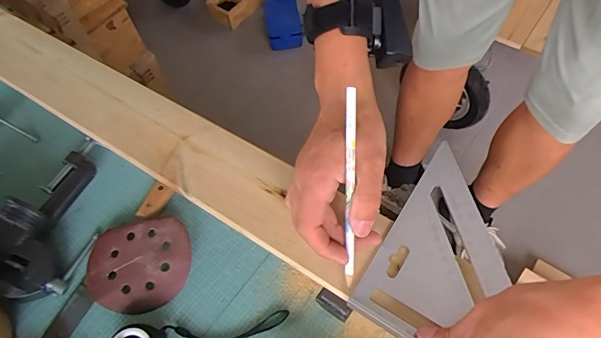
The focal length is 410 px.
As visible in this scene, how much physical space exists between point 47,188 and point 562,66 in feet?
2.240

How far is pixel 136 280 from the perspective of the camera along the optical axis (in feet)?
1.499

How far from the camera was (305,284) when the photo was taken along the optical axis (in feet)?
1.516

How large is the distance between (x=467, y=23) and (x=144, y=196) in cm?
50.9

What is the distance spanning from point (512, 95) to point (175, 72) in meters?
1.043

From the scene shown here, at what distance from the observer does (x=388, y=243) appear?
1.195 ft

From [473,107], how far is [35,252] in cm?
96.5

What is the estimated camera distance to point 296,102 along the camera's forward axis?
132.5 centimetres

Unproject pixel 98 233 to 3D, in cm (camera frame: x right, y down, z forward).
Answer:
(-24.6, 7.8, 50.0)

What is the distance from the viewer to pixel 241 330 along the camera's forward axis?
44.3cm

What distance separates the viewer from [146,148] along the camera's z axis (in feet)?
1.427

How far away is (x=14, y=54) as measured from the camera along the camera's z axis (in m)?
0.538

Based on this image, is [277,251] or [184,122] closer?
[277,251]

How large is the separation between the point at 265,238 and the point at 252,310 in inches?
4.81

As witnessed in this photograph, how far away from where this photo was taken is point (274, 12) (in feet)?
4.640

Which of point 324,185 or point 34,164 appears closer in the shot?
point 324,185

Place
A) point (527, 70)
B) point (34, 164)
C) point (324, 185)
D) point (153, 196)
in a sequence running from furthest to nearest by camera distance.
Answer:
point (527, 70) > point (34, 164) > point (153, 196) > point (324, 185)

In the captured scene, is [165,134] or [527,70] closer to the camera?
[165,134]

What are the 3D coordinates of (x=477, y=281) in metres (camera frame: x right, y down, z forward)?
(0.147, 0.094, 0.343)

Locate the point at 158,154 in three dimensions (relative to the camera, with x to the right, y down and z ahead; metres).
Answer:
(-0.149, -0.015, 0.432)

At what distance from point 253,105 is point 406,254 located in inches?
40.83

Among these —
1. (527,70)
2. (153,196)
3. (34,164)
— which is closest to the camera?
(153,196)

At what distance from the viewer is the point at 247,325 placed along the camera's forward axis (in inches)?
17.52
